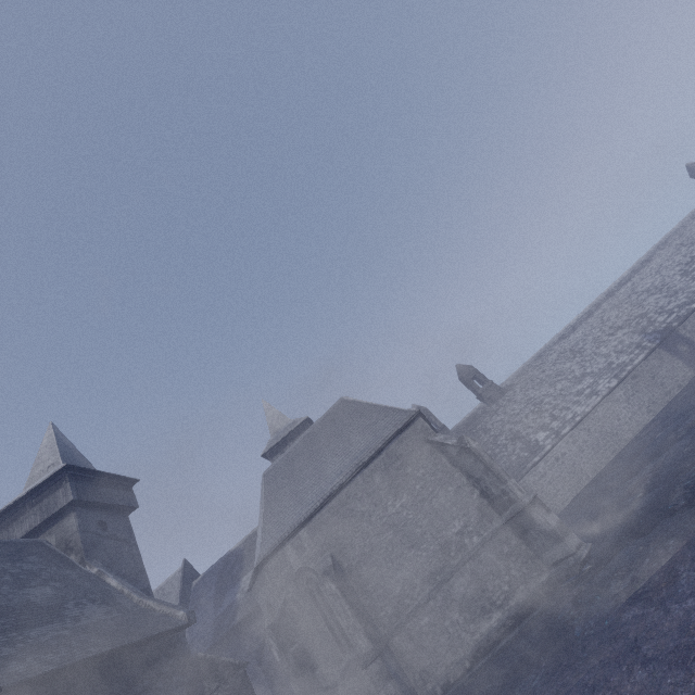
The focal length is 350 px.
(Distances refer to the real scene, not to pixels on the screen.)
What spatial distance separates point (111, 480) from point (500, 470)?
18181 mm

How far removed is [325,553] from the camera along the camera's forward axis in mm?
15008

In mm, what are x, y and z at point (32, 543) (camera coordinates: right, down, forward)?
(-12397, 7703, 13656)

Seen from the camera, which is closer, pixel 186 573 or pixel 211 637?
pixel 211 637

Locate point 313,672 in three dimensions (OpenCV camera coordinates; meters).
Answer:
(-1.31, 12.47, 13.32)

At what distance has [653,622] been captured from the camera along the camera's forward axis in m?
6.83

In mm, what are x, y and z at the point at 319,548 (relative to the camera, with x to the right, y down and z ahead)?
(-1210, 8799, 15180)

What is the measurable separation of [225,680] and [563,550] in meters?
11.7

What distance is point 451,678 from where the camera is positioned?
39.1ft

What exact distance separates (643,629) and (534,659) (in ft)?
12.3

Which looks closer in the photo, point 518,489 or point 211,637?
point 518,489

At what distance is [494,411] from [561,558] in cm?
1964

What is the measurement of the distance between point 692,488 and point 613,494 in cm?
667

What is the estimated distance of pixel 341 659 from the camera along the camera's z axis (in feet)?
44.8

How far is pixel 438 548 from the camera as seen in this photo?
1358 cm

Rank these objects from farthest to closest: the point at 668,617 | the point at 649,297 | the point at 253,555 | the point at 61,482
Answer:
1. the point at 649,297
2. the point at 253,555
3. the point at 61,482
4. the point at 668,617

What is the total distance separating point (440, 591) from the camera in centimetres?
1293

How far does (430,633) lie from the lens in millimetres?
12609

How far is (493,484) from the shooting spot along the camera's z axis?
13.1 m

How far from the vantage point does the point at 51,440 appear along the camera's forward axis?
59.4 ft

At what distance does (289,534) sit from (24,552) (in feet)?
32.0

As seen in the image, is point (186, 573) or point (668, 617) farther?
point (186, 573)

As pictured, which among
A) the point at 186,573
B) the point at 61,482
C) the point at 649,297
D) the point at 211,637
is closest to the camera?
the point at 61,482
